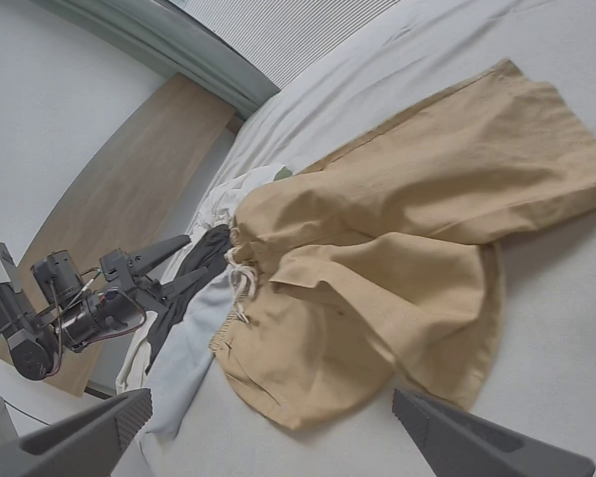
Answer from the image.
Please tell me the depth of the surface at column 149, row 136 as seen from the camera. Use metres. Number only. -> 1.002
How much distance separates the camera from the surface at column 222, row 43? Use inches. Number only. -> 44.3
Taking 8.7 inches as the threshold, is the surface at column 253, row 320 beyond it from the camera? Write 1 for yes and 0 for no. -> 1
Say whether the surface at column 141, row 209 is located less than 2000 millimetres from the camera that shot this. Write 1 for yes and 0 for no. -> 1
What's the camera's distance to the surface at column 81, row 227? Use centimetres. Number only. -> 74.1
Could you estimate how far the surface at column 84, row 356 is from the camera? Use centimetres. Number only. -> 62.4
